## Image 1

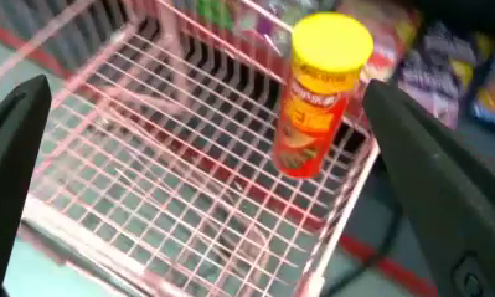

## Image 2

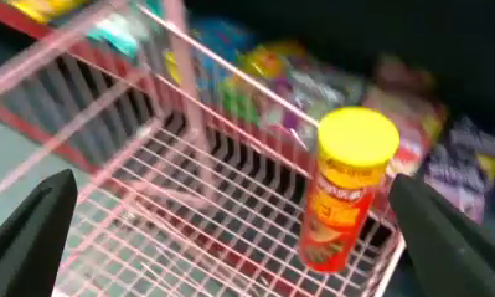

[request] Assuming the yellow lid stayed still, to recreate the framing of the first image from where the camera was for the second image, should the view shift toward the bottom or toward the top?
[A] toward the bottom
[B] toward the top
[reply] A
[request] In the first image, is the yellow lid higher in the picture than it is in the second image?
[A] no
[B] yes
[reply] B
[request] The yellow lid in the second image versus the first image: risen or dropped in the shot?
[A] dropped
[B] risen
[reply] A
